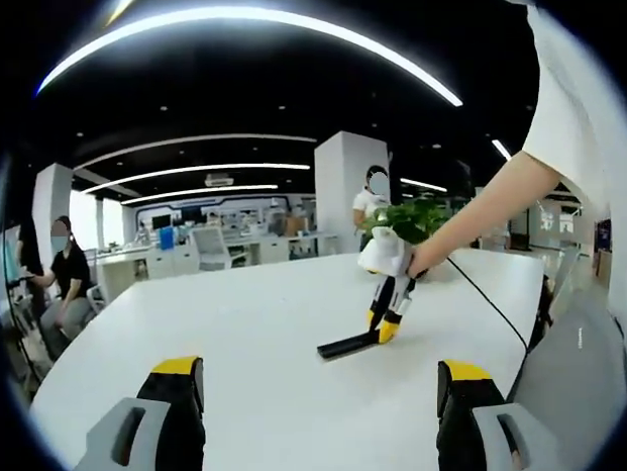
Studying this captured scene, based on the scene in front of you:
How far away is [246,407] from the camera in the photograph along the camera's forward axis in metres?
0.20

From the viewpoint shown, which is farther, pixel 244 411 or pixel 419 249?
pixel 419 249

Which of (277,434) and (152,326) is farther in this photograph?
(152,326)

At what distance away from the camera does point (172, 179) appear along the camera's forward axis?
410.4 cm

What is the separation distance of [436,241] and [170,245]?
337.4cm

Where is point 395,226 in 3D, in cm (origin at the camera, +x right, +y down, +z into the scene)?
(31.7, -3.7, 78.8)

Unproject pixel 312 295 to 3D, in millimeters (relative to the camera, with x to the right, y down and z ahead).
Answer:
(-4, 184, 638)

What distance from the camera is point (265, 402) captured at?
0.712 feet

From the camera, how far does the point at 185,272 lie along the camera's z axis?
2.26 meters

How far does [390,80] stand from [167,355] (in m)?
2.86

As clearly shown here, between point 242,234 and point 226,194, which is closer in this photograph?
point 242,234

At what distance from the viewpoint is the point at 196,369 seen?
80 millimetres

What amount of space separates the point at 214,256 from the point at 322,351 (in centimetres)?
202.1

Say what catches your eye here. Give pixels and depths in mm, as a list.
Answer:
- remote control [347,346]: 337 mm
- potted plant [418,217]: 732 mm
- table [241,328]: 435 mm

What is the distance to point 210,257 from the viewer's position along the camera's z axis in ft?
6.79

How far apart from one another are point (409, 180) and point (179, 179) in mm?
5082

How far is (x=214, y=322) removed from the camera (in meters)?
0.46

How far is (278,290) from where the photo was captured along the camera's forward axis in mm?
698
